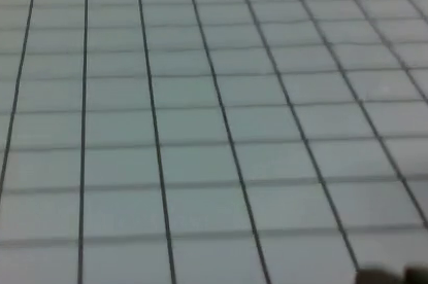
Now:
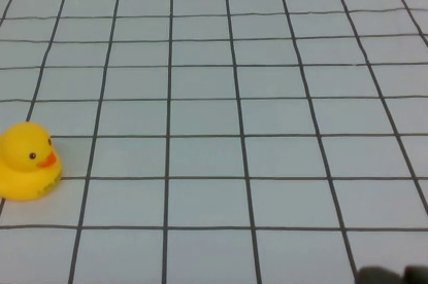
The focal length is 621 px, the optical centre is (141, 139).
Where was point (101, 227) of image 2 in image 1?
[14, 243]
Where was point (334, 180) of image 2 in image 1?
[247, 187]
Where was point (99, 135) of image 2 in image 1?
[11, 149]
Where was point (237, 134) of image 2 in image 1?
[153, 144]
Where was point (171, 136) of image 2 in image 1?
[86, 148]
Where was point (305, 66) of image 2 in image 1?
[218, 76]
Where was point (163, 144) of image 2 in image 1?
[78, 156]
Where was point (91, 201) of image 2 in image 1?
[3, 216]
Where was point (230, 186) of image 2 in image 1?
[146, 196]
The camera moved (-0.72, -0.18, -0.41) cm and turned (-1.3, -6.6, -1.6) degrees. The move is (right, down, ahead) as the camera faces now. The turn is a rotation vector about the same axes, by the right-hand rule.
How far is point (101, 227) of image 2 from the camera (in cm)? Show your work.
In image 1: (14, 243)
Lens distortion: small
Corrected for the turn = (14, 243) rotated by (1.3, 6.6, 1.6) degrees = (85, 224)
Parallax in x = 85 - 101 = -16 px
Pixels from centre = 85 - 141 = -56 px
Depth = (focal length × move right - pixels from centre × move ahead) / parallax = (621 × (-0.72) - (-56) × (-0.41)) / (-16) = (-447.12 - 22.96) / (-16) = -470.08 / (-16) = 29.4 cm
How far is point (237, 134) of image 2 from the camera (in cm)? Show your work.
In image 1: (153, 144)
Lens distortion: small
Corrected for the turn = (153, 144) rotated by (1.3, 6.6, 1.6) degrees = (225, 131)
Parallax in x = 225 - 237 = -12 px
Pixels from centre = 225 - 141 = 84 px
Depth = (focal length × move right - pixels from centre × move ahead) / parallax = (621 × (-0.72) - 84 × (-0.41)) / (-12) = (-447.12 - (-34.44)) / (-12) = -412.68 / (-12) = 34.4 cm
